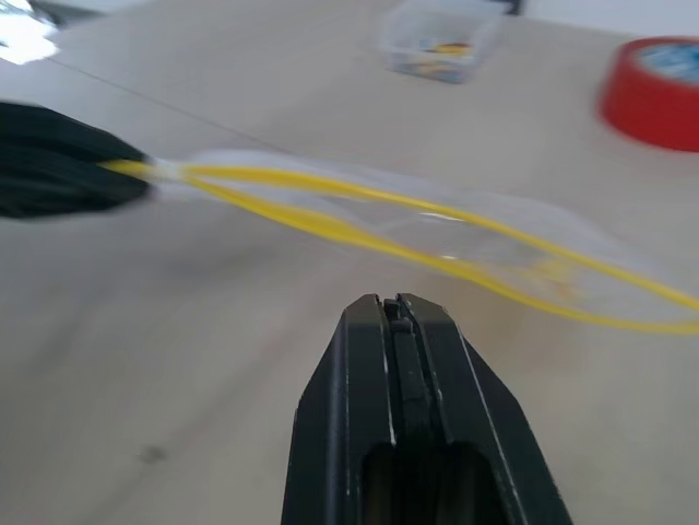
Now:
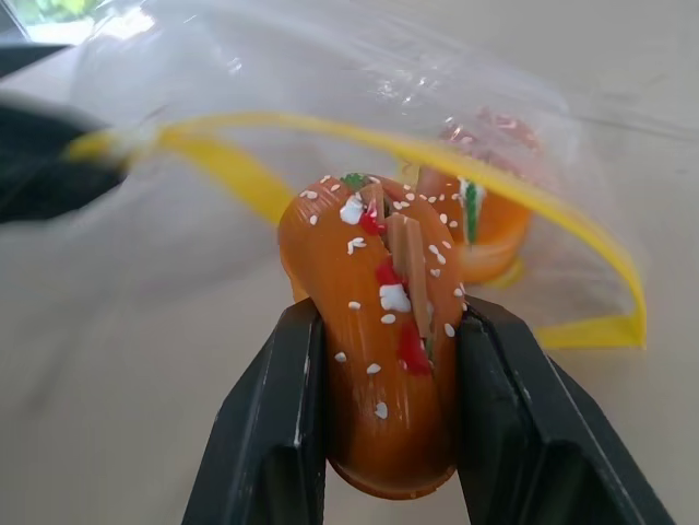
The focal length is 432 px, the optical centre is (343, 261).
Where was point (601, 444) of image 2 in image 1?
on the gripper
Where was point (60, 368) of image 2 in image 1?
out of view
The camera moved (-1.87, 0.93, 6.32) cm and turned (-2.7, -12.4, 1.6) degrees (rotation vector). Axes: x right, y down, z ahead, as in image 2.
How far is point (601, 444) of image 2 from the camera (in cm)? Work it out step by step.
Match in image 1: it moves with the camera, so can't triangulate
Depth by eye ≈ 5.7 cm
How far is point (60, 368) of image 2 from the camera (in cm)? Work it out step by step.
Match in image 1: out of view, so can't triangulate
Depth by eye ≈ 17.7 cm
